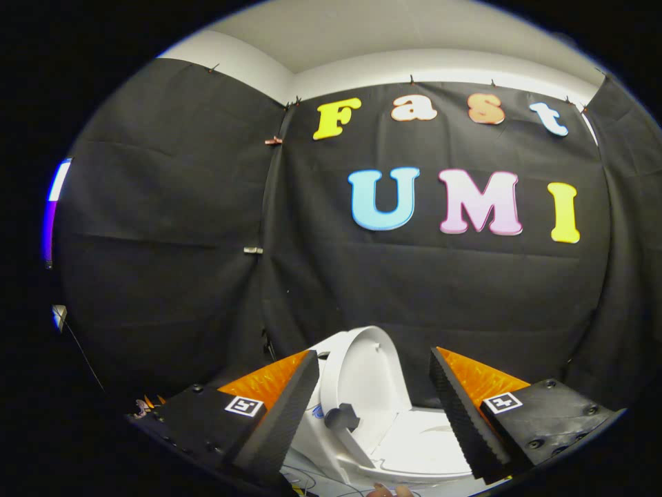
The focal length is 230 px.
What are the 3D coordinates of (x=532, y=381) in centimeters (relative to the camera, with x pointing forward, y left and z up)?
(54.9, -90.0, -73.0)

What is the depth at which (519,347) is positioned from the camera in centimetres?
61.1

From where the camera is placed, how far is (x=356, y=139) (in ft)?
3.59

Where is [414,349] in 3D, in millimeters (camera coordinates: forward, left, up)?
(817, -336, -492)

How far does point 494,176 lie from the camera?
2.432ft

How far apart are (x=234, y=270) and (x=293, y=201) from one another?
49.5cm

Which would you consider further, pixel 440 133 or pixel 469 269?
pixel 440 133

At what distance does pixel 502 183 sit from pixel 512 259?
382mm

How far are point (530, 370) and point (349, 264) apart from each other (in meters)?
1.04

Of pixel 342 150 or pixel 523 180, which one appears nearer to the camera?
pixel 523 180

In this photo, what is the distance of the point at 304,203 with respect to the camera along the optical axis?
3.628 ft

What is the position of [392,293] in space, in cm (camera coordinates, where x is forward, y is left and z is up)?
(87.6, -24.4, -20.8)

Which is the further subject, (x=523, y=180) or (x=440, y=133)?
(x=440, y=133)

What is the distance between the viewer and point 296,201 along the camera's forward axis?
1.14 m

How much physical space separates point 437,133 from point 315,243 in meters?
0.87

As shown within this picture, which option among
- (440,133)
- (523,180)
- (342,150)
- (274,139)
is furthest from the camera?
(274,139)

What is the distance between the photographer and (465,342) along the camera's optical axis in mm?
725

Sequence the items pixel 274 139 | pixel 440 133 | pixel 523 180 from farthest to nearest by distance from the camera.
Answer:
pixel 274 139 > pixel 440 133 > pixel 523 180

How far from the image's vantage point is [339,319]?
978 millimetres

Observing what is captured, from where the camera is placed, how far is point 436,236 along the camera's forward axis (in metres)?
0.82

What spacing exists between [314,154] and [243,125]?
55.4 centimetres

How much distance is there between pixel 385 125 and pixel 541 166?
2.767 feet

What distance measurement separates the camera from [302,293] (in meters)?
1.06
